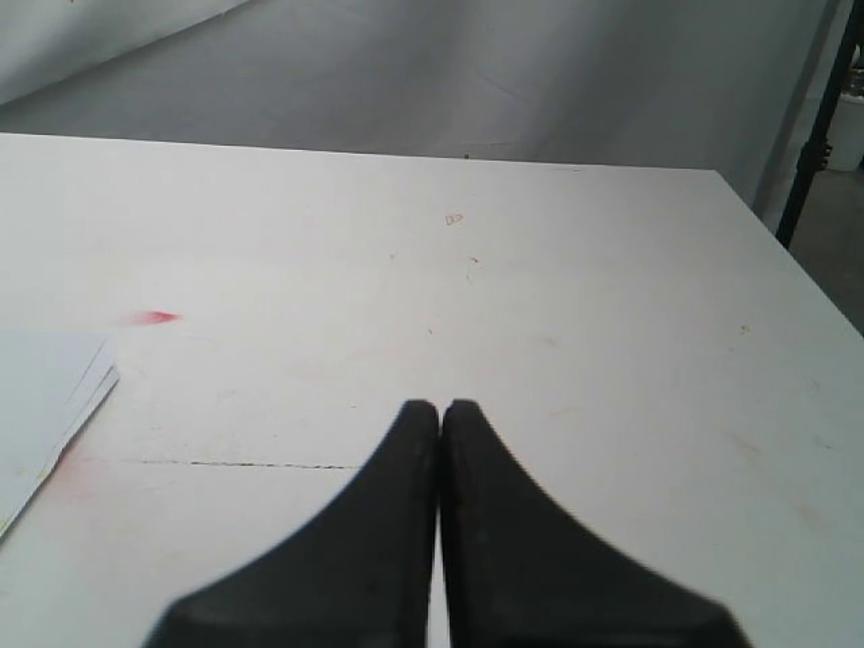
If I wanted my jaws lined up with the paper located at (58, 377), how far would I slide sideways?
Seen from the wrist camera, the paper located at (58, 377) is offset from the fingertips by 20.7 cm to the left.
Is the paper located at (58, 377) still farther away than 40 cm along the line the tool tip is pointing? Reply YES or NO.
NO
